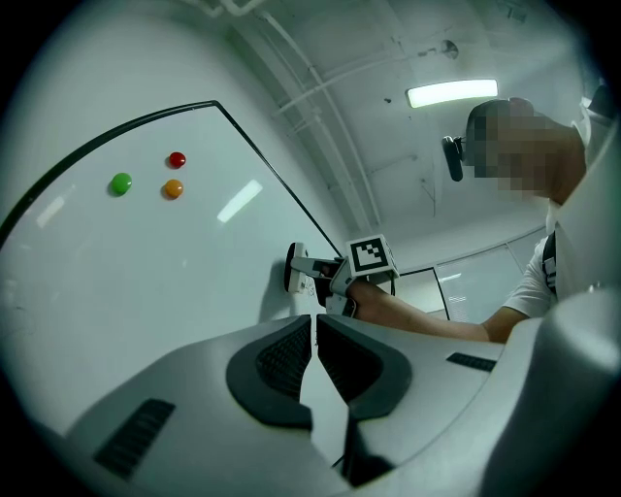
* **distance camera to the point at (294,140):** 5.2 ft
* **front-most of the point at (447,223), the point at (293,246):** The point at (293,246)
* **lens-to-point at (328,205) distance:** 6.9 ft
